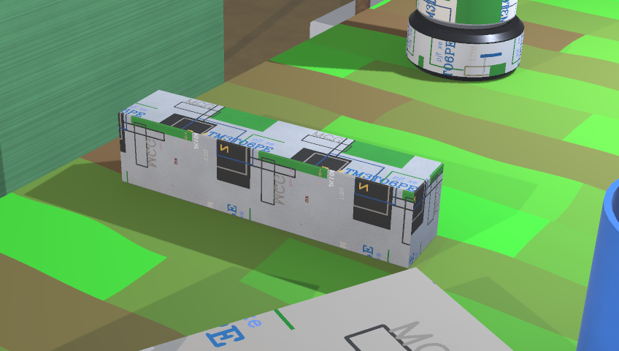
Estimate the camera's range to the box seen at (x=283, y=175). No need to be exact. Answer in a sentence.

From where the picture was taken, the box seen at (x=283, y=175) is about 547 millimeters away.

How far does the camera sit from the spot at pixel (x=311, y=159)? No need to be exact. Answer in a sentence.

The camera depth at the spot at pixel (x=311, y=159) is 540 millimeters.

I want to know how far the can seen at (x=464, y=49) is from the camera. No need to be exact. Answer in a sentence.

From the lens, the can seen at (x=464, y=49) is about 738 millimeters away.

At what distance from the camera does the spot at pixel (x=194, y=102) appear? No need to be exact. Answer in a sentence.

The z-distance from the camera to the spot at pixel (x=194, y=102) is 600 millimeters.

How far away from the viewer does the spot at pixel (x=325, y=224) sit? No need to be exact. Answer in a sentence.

The estimated depth of the spot at pixel (x=325, y=224) from the camera is 546 millimeters.

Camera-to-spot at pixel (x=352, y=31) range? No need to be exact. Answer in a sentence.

From the viewpoint of this photo, the spot at pixel (x=352, y=31) is 838 millimeters away.

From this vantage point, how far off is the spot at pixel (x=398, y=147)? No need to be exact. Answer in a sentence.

From the viewpoint of this photo, the spot at pixel (x=398, y=147) is 656 millimeters away.

